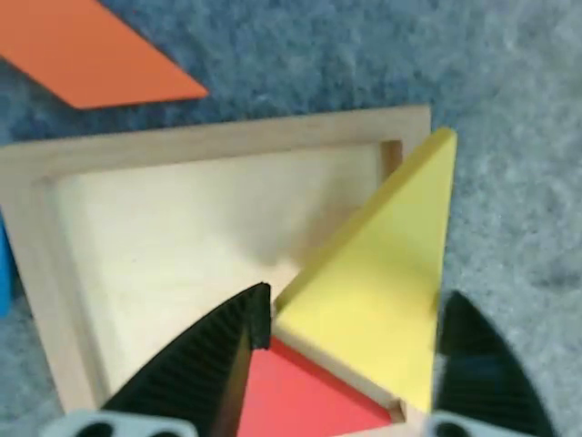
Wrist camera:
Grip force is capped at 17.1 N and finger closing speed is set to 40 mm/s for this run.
In the actual world, the yellow triangle at [382, 265] is how far from the spot at pixel [193, 200] in centimetres? Leave out the unit. Answer: 5.8
The spot at pixel [423, 26] is less than 6 cm from camera, true? True or false? Answer: false
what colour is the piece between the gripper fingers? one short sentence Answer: The piece is yellow.
Distance from camera: which is greater, the yellow triangle at [382, 265] or the red triangle at [300, 396]? Answer: red triangle
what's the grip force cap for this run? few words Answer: 17.1 N max
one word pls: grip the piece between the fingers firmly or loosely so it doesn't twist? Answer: Firmly
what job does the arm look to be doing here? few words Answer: fitting puzzle pieces into a tray
Looking at this photo, what's the depth of the square wooden tray at [210, 137] in centimetres? Leave out the unit. Answer: 11.3
